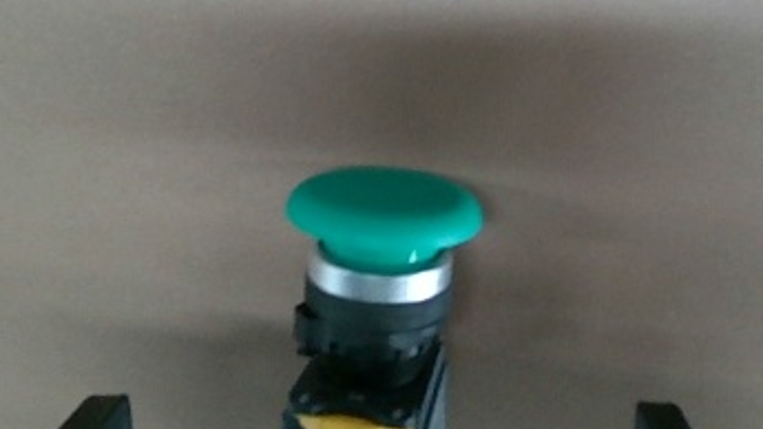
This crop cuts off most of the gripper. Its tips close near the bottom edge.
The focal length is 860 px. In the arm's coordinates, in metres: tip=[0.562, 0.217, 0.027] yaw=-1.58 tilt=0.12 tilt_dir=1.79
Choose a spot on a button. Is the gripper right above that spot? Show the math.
Button: at (379, 352)
Where the gripper would land: (391, 423)
Error right in the picture ≈ -0.002 m
Error up in the picture ≈ 0.013 m
Picture right, in the arm's axes = (cos(yaw), sin(yaw)) = (cos(-1.58), sin(-1.58)) = (-0.009, -1.000)
Picture up, in the arm's axes = (-sin(yaw), cos(yaw)) = (1.000, -0.009)
Move = error right × picture right + error up × picture up = -0.002 × (-0.009, -1.000) + 0.013 × (1.000, -0.009) = (0.013, 0.002) m
New position = tip + move = (0.562, 0.217) + (0.013, 0.002) = (0.575, 0.219) m
Length of the move = √(0.013² + 0.002²) = 0.013 m
Lined up (within 0.02 m)? 0.013 < 0.02, so yes
